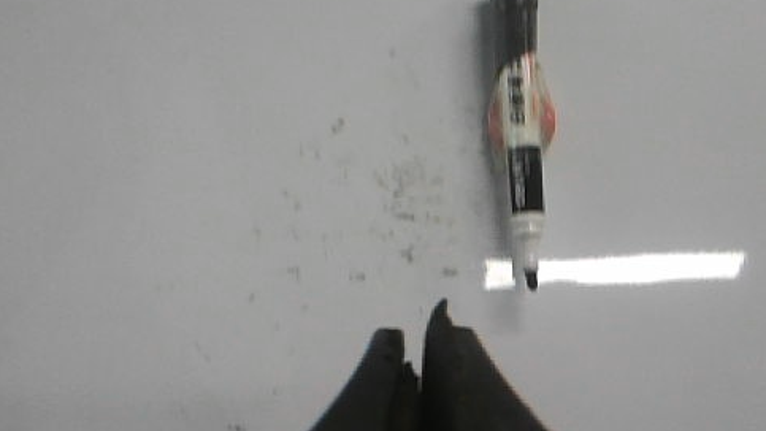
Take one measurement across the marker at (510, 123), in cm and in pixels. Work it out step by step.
Actual span ≈ 2.8 cm
Edges: (487, 123), (554, 123)
Span in pixels = 554 − 487 = 67 px
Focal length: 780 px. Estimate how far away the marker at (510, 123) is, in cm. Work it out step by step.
Depth = focal length × actual span / span in pixels = 780 × 2.8 / 67 = 32.6 cm
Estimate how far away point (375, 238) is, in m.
0.345
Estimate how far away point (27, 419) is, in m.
0.336
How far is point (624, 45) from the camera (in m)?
0.355
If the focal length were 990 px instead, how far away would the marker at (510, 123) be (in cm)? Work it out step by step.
Depth = focal length × actual span / span in pixels = 990 × 2.8 / 67 = 41.4 cm
